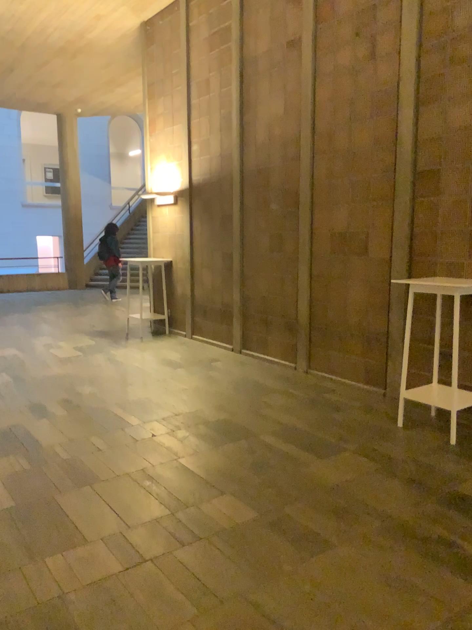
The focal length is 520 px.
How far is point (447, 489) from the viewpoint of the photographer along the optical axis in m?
3.11

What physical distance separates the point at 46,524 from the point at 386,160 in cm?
394

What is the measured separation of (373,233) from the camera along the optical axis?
16.0 feet

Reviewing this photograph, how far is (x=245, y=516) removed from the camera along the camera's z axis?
284 centimetres

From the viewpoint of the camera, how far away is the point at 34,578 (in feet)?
7.60

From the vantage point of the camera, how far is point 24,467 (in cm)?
343

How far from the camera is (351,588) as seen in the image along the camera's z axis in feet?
7.43

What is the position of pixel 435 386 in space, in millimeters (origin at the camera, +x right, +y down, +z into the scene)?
(1604, 627, 4176)

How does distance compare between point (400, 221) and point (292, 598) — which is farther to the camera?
point (400, 221)

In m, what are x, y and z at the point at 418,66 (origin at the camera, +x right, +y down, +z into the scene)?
(1.54, -2.03, 4.38)

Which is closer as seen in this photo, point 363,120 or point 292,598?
point 292,598

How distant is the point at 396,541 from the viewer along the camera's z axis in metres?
2.60

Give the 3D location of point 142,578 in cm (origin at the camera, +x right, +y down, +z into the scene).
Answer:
(-41, 120, 232)

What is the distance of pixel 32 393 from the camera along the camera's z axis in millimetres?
4918

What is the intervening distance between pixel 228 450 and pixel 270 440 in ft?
1.17

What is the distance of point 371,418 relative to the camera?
14.3 feet

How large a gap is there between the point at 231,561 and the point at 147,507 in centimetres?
68

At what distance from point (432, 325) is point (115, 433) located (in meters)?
2.72

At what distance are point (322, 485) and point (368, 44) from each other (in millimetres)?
3900

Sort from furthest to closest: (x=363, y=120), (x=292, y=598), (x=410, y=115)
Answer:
(x=363, y=120)
(x=410, y=115)
(x=292, y=598)

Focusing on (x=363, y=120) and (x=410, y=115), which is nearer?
(x=410, y=115)

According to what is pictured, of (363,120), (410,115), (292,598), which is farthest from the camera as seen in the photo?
(363,120)

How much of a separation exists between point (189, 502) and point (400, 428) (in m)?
1.92
